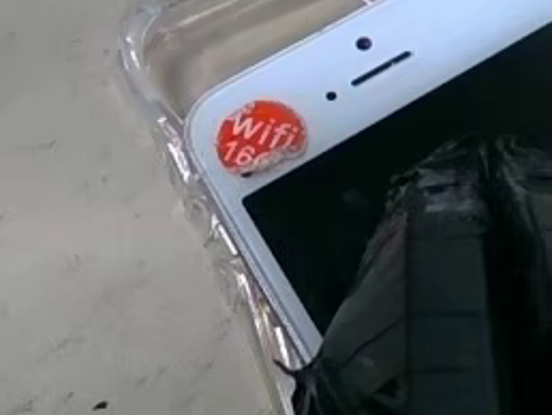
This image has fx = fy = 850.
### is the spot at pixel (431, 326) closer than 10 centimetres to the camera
yes

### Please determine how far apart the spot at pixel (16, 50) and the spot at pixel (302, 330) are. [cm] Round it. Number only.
6

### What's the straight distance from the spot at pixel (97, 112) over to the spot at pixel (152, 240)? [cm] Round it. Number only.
2

